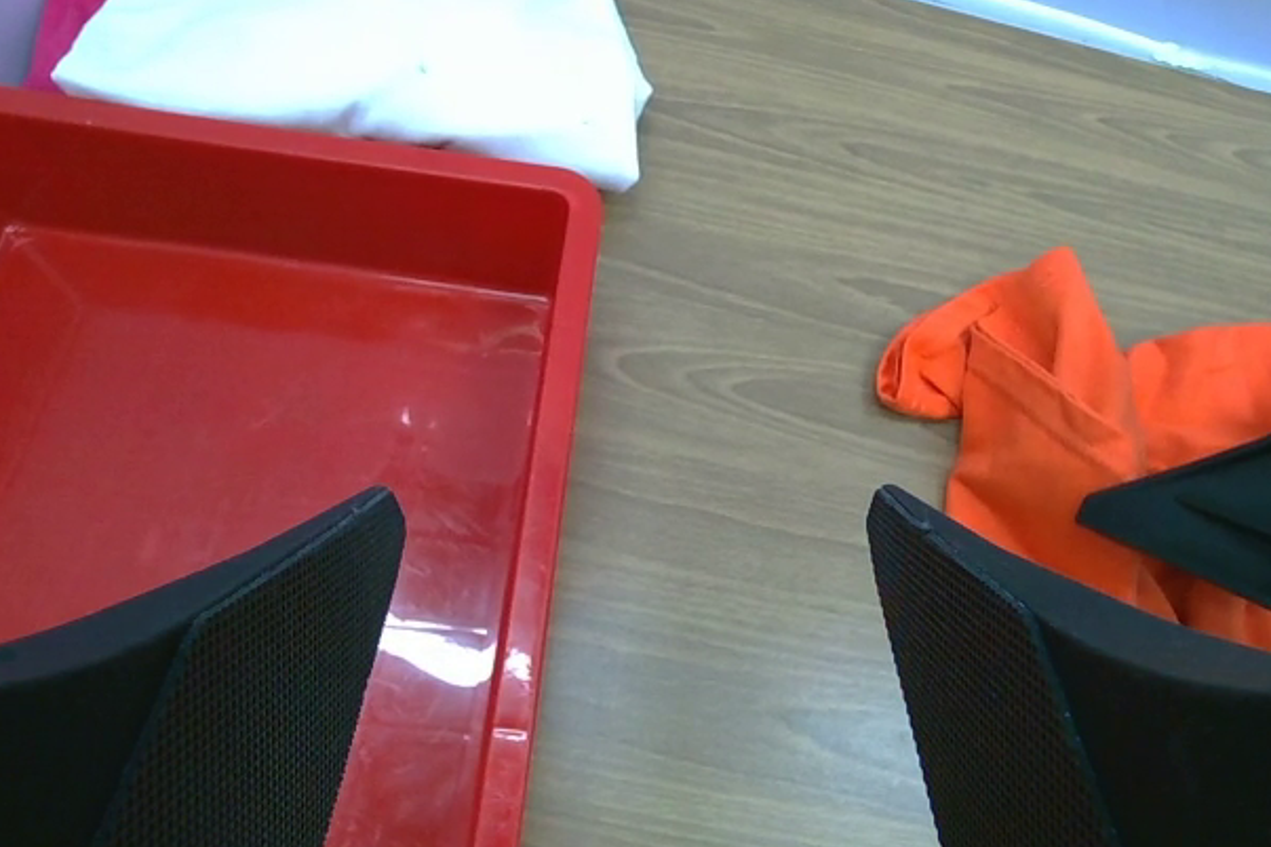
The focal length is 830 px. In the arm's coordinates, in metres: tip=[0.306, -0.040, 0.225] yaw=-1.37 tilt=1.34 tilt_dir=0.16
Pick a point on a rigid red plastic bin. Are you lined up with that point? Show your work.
Rigid red plastic bin: pixel (249, 325)
Spot straight below the gripper: (576, 679)
Error right in the image ≈ -0.156 m
Error up in the image ≈ 0.151 m
Image right, in the arm's axes = (cos(yaw), sin(yaw)) = (cos(-1.37), sin(-1.37)) = (0.199, -0.980)
Image up, in the arm's axes = (-sin(yaw), cos(yaw)) = (0.980, 0.199)
Move = error right × image right + error up × image up = -0.156 × (0.199, -0.980) + 0.151 × (0.980, 0.199) = (0.117, 0.183) m
New position = tip + move = (0.306, -0.040) + (0.117, 0.183) = (0.423, 0.143) m
Length of the move = √(0.117² + 0.183²) = 0.217 m
Lined up (within 0.02 m)? 0.217 ≥ 0.02, so no
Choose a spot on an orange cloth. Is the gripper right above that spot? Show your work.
Orange cloth: pixel (1069, 416)
Spot straight below the gripper: (576, 679)
Error right in the image ≈ 0.200 m
Error up in the image ≈ 0.100 m
Image right, in the arm's axes = (cos(yaw), sin(yaw)) = (cos(-1.37), sin(-1.37)) = (0.199, -0.980)
Image up, in the arm's axes = (-sin(yaw), cos(yaw)) = (0.980, 0.199)
Move = error right × image right + error up × image up = 0.200 × (0.199, -0.980) + 0.100 × (0.980, 0.199) = (0.138, -0.176) m
New position = tip + move = (0.306, -0.040) + (0.138, -0.176) = (0.444, -0.216) m
Length of the move = √(0.138² + (-0.176)²) = 0.224 m
Lined up (within 0.02 m)? 0.224 ≥ 0.02, so no
